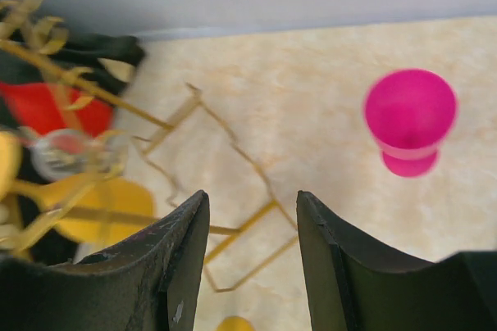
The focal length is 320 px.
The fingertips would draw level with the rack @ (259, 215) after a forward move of 17.3 cm.
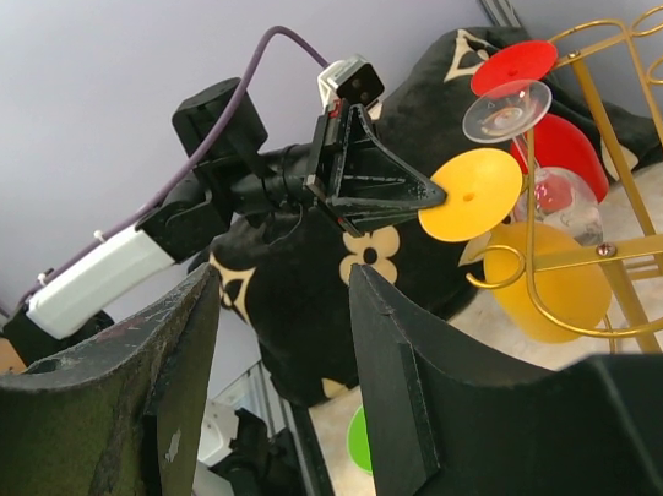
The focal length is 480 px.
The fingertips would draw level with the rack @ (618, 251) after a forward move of 5.6 cm.
